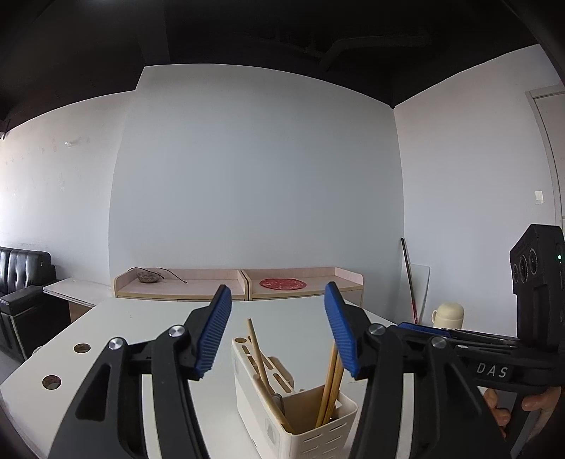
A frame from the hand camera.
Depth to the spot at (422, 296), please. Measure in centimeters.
170.4 centimeters.

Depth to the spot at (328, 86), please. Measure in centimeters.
169.7 centimeters.

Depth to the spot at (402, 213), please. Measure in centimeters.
197.2 centimeters.

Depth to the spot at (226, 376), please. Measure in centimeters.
41.8 centimeters.

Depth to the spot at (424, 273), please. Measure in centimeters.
170.9 centimeters.

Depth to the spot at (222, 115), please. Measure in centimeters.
148.5 centimeters.

